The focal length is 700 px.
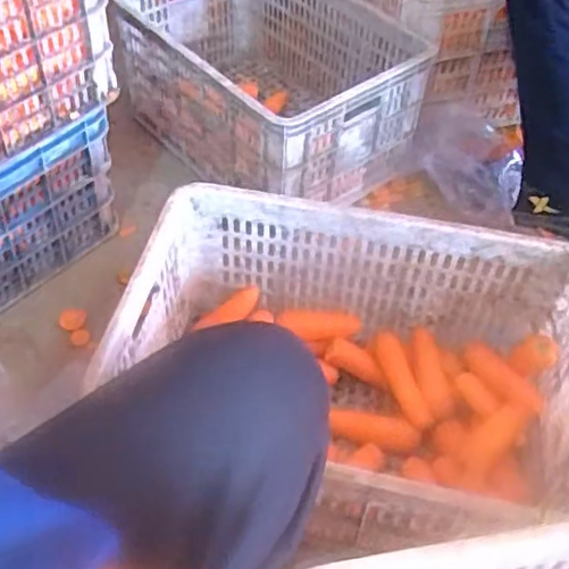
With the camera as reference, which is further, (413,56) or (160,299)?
(413,56)

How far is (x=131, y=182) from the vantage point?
4.176 feet

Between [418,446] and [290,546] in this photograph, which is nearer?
[290,546]

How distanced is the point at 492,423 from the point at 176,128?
78.1 centimetres

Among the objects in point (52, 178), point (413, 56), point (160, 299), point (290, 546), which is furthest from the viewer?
point (413, 56)

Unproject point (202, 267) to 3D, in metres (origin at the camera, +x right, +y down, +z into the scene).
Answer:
(-0.123, -0.027, 1.018)

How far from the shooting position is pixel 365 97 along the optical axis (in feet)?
3.631

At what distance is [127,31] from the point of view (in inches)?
48.90

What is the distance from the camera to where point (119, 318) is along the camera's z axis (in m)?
0.754

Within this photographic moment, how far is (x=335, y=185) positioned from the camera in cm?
124.7

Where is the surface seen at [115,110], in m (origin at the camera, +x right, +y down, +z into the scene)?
(-0.346, -0.354, 1.379)

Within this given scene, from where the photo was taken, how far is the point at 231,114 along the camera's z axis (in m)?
1.147

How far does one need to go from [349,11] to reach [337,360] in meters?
0.685

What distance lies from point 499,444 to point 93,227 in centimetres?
71.7

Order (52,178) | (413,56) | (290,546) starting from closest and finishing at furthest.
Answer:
1. (290,546)
2. (52,178)
3. (413,56)

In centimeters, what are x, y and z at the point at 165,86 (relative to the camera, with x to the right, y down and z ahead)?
(-22.6, -37.2, 127.6)

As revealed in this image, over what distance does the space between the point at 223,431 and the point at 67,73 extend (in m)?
0.666

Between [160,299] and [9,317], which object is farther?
[9,317]

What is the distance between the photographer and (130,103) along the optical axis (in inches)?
54.33

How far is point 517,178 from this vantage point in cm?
118.7

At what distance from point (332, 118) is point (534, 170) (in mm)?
381

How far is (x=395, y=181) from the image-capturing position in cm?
132.9

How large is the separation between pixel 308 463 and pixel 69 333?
2.276 ft
